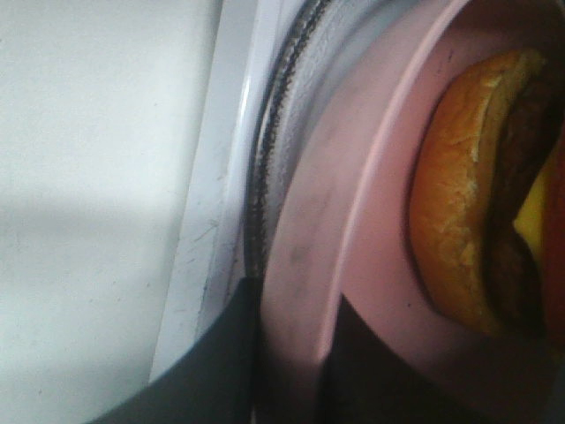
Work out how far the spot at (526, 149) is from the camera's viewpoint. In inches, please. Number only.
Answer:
4.8
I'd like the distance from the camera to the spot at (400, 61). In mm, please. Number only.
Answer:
84
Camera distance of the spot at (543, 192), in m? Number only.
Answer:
0.111
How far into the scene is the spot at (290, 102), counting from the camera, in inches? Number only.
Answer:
5.5
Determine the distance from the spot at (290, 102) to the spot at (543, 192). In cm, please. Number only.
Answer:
7.5
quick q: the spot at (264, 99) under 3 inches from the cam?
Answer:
no
